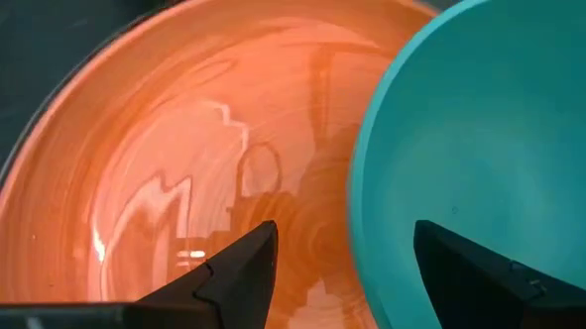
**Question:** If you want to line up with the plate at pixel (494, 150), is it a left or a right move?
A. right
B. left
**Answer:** A

